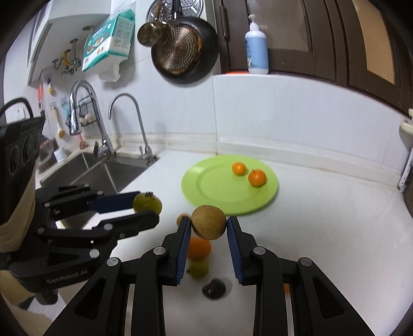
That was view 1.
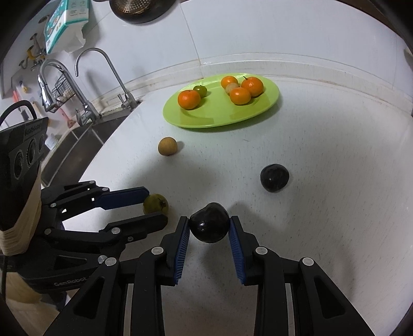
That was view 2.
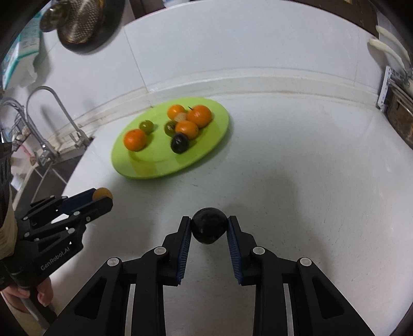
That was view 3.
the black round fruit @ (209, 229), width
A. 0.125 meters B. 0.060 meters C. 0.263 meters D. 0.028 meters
D
